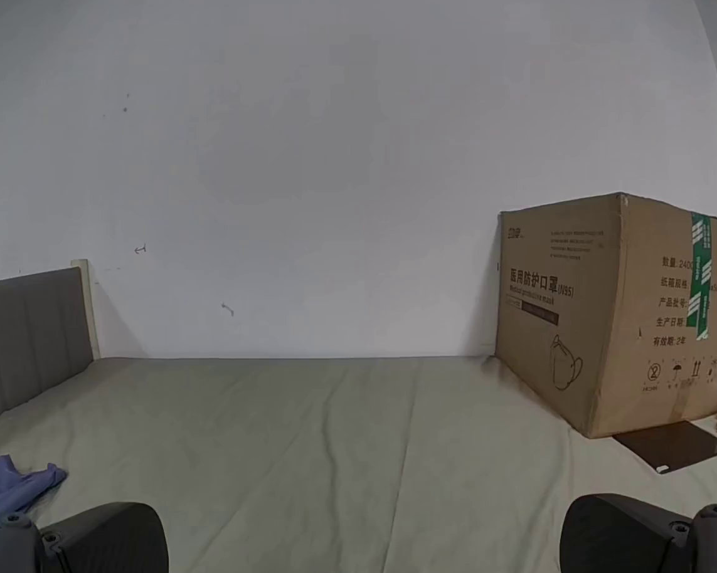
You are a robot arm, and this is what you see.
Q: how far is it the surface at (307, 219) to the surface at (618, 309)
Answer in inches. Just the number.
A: 35.6
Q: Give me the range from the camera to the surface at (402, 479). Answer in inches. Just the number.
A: 20.0
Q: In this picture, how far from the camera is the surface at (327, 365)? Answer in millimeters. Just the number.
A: 1067
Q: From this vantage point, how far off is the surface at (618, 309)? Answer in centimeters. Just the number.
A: 55.6
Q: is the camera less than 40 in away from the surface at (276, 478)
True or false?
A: true
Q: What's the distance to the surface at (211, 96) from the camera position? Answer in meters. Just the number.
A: 1.071
